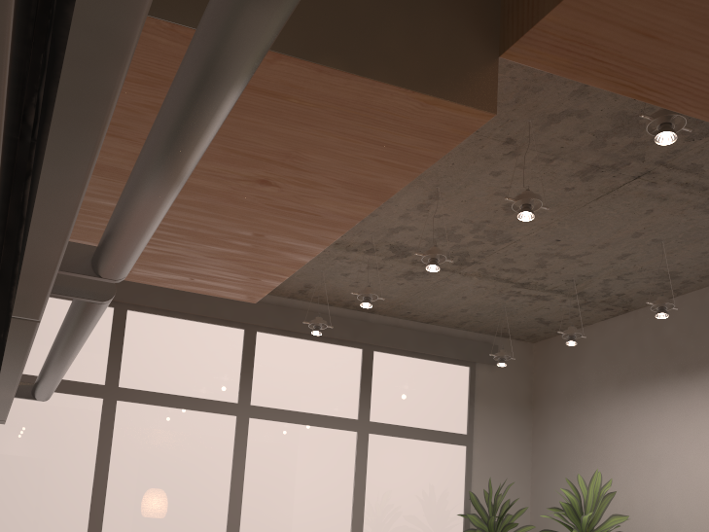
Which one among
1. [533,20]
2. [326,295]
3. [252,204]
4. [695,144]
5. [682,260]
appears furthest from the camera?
[326,295]

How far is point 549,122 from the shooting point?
4096 mm

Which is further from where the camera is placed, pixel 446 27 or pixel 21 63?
pixel 446 27

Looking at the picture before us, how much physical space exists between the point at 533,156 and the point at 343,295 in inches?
104

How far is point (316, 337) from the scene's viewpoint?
6.91 metres

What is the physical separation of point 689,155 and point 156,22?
3015 millimetres

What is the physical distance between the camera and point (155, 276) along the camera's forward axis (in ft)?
13.2

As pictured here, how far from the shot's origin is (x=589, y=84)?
104 inches

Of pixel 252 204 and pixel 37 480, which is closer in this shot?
pixel 252 204

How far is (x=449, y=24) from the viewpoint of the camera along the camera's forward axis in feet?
8.18

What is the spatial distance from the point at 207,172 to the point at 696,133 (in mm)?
2389

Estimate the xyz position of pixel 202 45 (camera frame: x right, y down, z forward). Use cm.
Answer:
(-5, -7, 30)

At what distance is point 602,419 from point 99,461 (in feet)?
12.6

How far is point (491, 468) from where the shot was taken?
7266 millimetres

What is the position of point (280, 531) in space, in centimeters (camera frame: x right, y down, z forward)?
(-56, 202, 634)

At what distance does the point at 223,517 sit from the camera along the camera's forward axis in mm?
6185

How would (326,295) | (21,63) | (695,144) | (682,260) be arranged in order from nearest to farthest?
(21,63)
(695,144)
(682,260)
(326,295)

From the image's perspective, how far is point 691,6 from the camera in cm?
230

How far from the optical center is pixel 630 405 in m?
6.51

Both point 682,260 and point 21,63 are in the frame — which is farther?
point 682,260

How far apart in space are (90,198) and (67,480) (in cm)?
333

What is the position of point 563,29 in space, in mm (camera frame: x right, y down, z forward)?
(543, -608, 2405)

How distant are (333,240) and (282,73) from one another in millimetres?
1199
